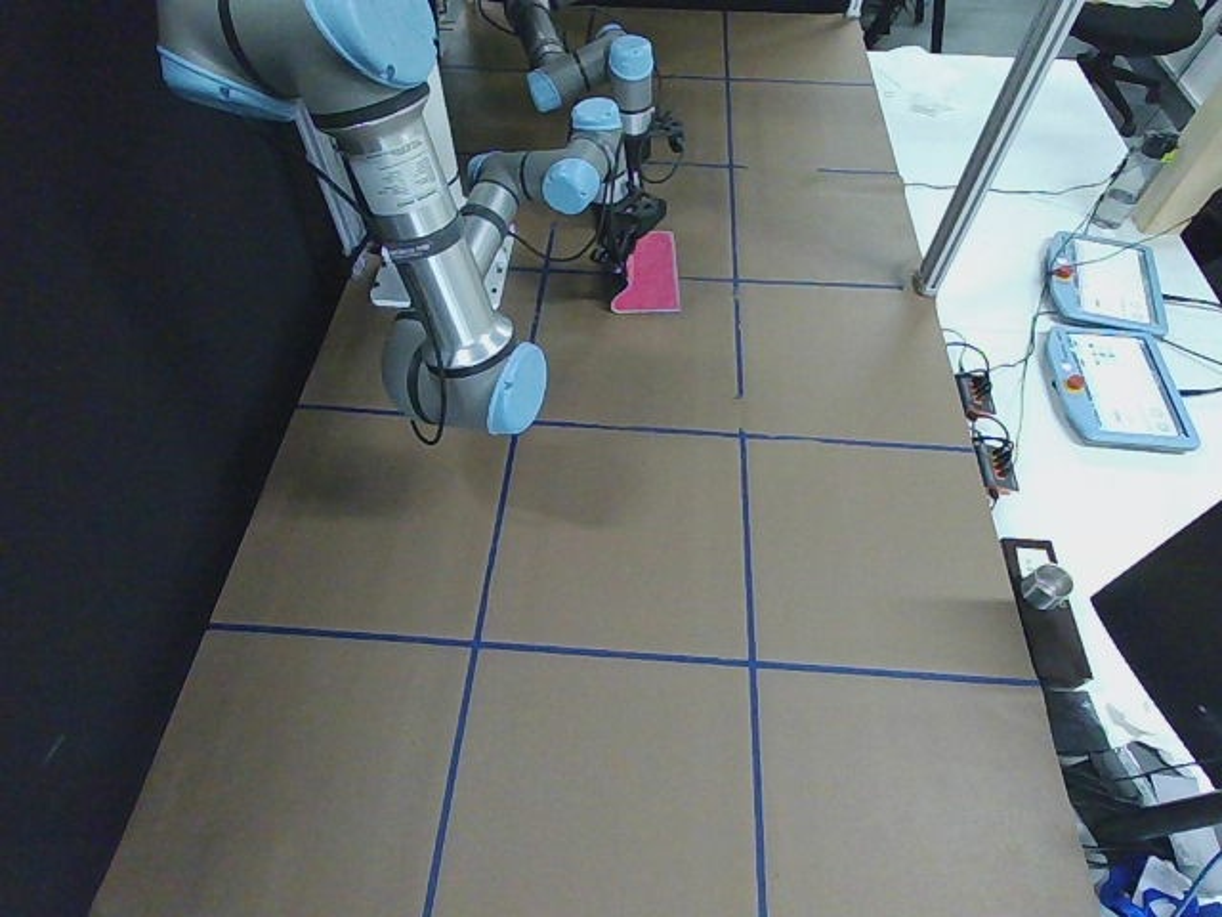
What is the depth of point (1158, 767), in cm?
100.4
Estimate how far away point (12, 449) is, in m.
0.762
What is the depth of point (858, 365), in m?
1.335
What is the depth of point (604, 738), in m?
0.950
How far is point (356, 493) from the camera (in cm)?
116.8
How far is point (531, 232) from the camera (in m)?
1.554
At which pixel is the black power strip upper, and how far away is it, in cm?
(974, 386), 137.7 cm
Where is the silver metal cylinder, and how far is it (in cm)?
(1045, 587), 108.2 cm
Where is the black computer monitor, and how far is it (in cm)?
(1161, 614), 88.9 cm
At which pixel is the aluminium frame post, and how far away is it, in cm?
(976, 191), 123.1 cm
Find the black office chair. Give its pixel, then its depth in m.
(1123, 71), 3.418 m
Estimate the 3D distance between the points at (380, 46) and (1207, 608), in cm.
105.1
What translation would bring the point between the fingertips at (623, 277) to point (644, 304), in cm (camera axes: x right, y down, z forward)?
4.3, 3.8, 6.4
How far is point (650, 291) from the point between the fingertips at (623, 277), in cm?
10.6
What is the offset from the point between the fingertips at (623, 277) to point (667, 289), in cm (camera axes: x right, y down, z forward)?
9.2, 0.1, 9.5
